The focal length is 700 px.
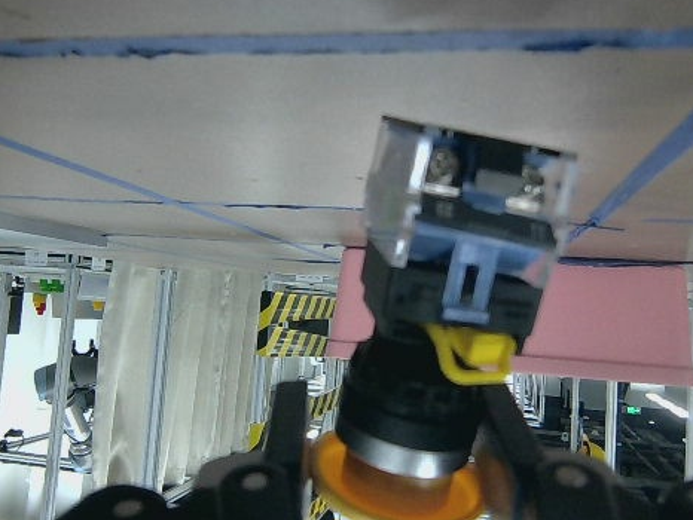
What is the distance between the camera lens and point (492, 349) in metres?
0.12

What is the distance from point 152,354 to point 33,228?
1.09 m

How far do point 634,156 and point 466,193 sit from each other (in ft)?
0.43

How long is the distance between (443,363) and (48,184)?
1.043ft

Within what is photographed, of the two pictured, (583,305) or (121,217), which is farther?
(583,305)

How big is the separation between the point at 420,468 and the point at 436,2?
8.8cm

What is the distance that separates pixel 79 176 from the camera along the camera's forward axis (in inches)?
13.57

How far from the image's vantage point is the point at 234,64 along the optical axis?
0.545ft

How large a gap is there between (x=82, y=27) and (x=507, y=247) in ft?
0.33

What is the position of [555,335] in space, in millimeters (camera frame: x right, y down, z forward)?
(180, 65, 603)

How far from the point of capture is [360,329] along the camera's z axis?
628 millimetres

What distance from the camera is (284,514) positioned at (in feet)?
0.32

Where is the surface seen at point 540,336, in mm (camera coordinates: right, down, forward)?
(168, 66, 605)

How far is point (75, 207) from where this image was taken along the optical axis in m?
0.46

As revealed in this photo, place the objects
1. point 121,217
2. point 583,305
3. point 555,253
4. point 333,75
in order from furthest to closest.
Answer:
point 583,305 > point 121,217 > point 333,75 > point 555,253

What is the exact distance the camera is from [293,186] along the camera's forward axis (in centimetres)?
33.8

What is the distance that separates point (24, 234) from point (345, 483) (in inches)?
19.73

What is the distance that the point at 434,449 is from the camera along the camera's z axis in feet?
0.45

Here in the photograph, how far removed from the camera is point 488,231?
0.12 m

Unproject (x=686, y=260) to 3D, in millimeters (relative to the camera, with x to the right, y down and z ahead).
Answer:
(278, 1, 570)

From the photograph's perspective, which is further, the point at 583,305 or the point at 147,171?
the point at 583,305

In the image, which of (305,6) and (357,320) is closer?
(305,6)

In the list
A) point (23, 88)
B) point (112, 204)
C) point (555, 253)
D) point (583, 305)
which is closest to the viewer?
point (555, 253)
